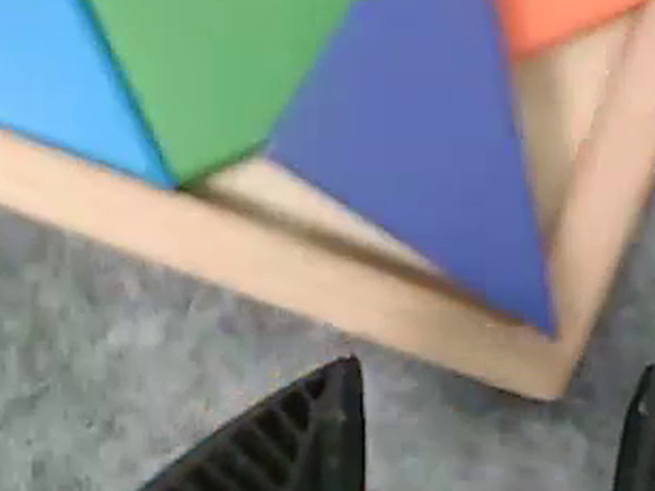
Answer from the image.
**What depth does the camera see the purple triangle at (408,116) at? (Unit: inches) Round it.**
5 inches

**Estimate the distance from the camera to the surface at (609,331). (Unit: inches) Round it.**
6 inches

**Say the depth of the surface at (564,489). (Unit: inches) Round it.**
6 inches

